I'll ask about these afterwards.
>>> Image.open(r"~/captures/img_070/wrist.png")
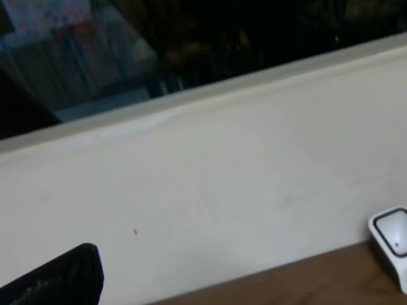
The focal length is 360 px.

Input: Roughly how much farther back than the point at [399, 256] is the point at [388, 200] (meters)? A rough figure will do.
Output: approximately 0.09m
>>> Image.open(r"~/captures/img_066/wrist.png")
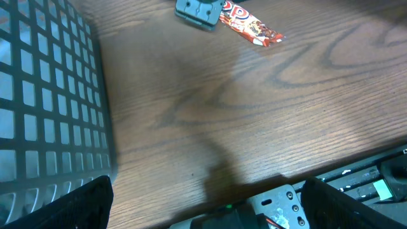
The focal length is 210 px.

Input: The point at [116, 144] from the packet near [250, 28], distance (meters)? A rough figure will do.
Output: approximately 0.33m
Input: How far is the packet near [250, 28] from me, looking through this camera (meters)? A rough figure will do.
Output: approximately 0.39m
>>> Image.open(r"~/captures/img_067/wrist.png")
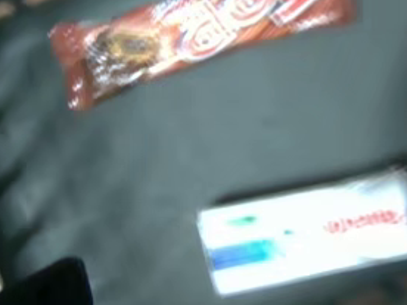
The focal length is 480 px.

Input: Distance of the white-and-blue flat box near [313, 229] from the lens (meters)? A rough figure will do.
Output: approximately 0.28m
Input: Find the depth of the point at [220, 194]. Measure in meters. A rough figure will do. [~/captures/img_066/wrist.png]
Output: approximately 0.34m
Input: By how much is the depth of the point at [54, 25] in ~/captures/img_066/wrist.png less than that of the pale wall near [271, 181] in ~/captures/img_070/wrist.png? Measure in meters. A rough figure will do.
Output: 0.35m
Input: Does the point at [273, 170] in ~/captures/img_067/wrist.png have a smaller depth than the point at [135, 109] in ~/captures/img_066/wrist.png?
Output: yes
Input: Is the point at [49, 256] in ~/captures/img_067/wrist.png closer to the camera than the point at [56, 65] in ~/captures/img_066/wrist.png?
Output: no
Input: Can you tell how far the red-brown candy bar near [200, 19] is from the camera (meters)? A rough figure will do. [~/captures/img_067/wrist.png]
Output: approximately 0.31m
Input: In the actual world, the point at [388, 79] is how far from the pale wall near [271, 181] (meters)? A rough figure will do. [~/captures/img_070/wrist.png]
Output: approximately 0.26m
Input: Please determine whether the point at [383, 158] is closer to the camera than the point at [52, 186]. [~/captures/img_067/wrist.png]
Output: yes
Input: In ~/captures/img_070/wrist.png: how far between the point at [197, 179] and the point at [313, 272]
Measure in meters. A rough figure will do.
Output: approximately 0.28m
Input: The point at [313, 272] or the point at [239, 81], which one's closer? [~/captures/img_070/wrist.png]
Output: the point at [239, 81]
